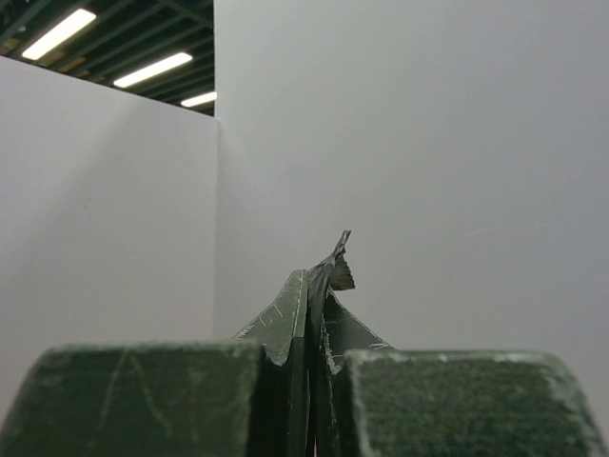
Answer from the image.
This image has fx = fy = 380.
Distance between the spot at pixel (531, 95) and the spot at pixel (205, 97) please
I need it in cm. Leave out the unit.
348.7
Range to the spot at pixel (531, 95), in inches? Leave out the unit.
18.9
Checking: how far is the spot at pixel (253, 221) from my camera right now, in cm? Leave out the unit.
79.5
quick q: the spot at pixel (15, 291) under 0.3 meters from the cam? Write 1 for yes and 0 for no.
0
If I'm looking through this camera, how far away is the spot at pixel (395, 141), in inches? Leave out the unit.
23.7
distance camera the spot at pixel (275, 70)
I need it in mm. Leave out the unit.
739
